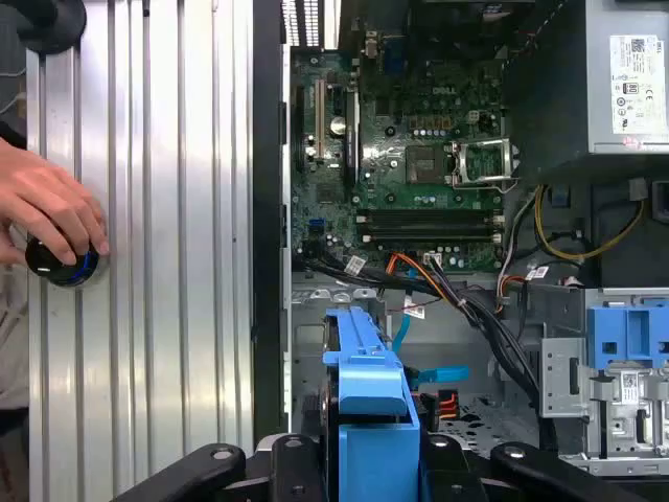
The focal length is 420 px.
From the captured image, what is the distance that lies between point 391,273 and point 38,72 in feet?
1.535

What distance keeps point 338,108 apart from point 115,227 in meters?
0.286

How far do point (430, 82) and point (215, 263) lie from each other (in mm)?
317

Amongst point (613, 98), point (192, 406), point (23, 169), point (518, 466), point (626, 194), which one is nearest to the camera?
point (518, 466)

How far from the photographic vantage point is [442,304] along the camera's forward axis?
1.567 feet

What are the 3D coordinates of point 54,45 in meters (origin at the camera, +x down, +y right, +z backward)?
(-0.241, -0.317, -0.470)

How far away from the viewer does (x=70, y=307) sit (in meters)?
0.470

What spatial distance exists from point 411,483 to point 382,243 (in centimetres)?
35.3

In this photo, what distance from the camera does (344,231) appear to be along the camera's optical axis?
0.458 meters

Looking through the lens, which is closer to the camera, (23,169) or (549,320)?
(549,320)

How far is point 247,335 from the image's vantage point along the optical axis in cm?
47.4

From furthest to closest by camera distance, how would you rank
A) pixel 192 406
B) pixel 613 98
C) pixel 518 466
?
pixel 192 406
pixel 613 98
pixel 518 466

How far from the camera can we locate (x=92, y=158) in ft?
1.549

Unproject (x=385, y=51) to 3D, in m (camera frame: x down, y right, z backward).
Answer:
(-0.222, 0.058, -0.450)

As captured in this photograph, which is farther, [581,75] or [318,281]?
[318,281]

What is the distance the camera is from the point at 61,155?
18.57 inches

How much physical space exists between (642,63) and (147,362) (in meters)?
0.553

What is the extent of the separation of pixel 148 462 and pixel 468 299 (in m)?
0.401

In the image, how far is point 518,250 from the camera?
0.471 m

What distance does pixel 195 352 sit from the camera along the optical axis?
1.551ft

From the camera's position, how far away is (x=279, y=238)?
300 millimetres

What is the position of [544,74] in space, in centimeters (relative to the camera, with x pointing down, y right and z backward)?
(-16.9, 19.9, -38.5)

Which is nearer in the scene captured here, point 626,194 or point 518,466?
point 518,466
